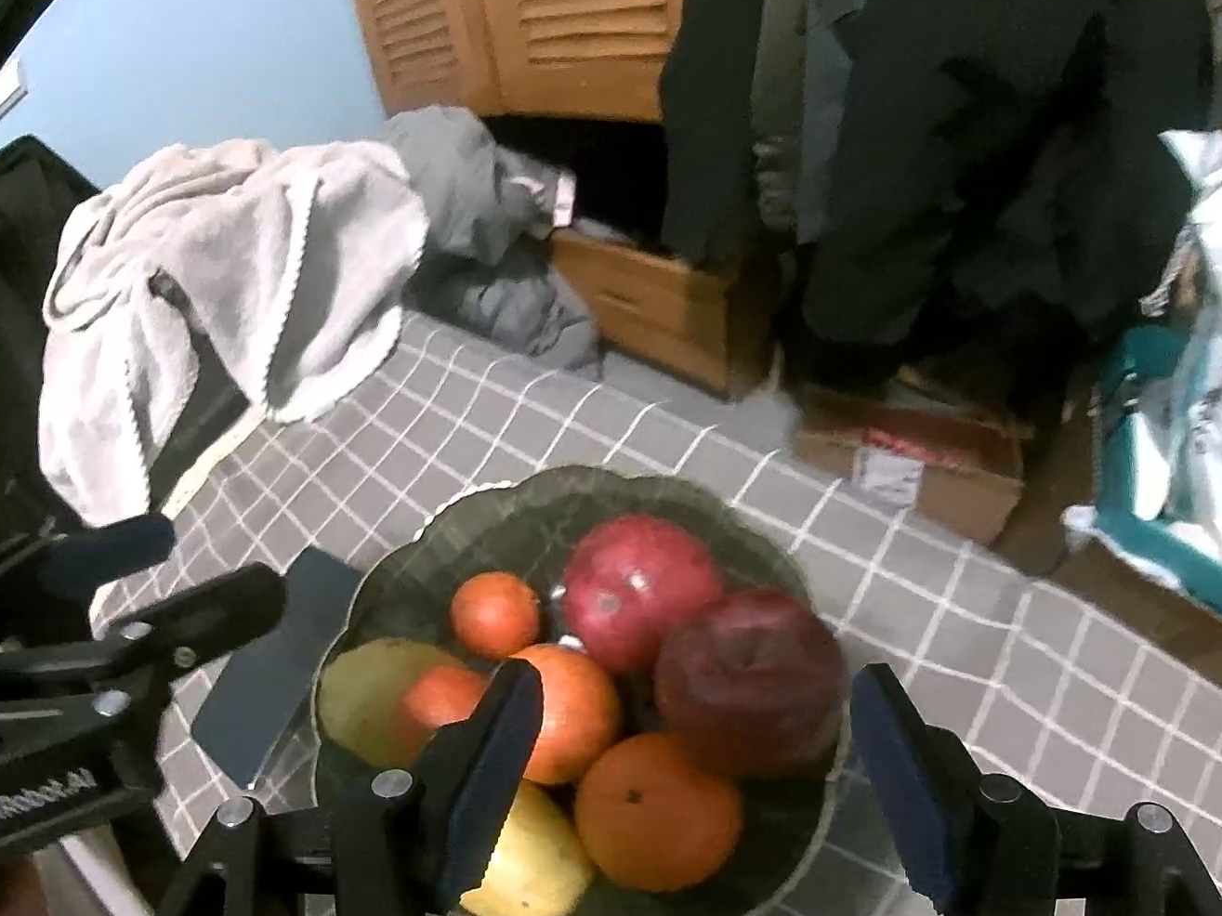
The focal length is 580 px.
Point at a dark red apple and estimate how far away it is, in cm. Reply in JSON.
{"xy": [752, 680], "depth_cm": 18.1}
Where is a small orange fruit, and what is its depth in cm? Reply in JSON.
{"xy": [581, 705], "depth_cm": 21.9}
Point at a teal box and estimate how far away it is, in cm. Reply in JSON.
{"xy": [1149, 353], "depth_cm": 39.6}
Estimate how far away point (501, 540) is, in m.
0.292
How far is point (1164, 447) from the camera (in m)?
0.365
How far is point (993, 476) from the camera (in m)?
0.563
